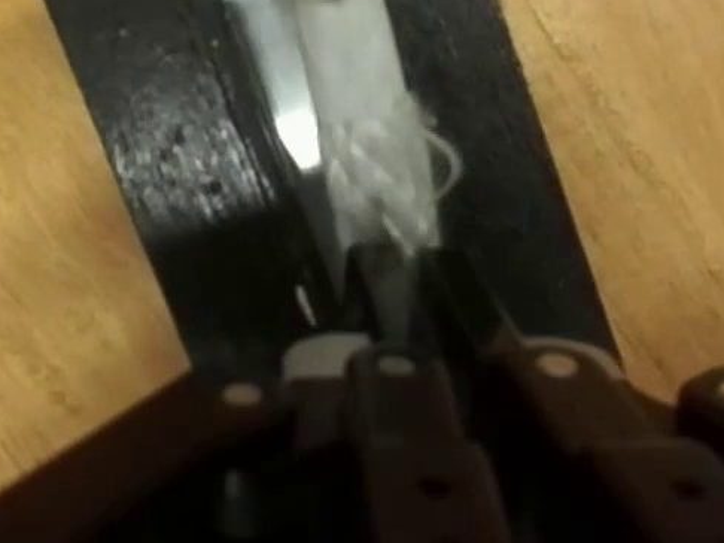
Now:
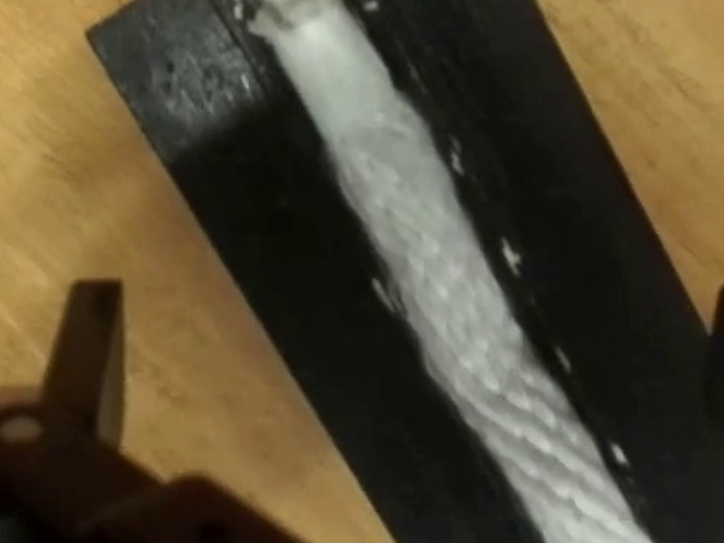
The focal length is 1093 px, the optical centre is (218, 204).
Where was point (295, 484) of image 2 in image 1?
hidden
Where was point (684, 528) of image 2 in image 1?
out of view
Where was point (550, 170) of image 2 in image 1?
[492, 200]
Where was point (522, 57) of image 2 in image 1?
[479, 76]
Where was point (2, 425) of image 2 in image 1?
on the gripper
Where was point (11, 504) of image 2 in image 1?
on the gripper
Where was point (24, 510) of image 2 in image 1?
on the gripper
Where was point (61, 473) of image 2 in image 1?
on the gripper
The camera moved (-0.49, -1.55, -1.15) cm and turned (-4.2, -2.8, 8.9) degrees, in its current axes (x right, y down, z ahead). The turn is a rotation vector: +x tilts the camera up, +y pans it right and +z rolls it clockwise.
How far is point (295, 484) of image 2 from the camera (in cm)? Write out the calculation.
In image 1: hidden, so can't triangulate
Depth ≈ 26.4 cm
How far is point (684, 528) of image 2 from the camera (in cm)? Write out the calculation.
In image 1: out of view, so can't triangulate
Depth ≈ 20.4 cm
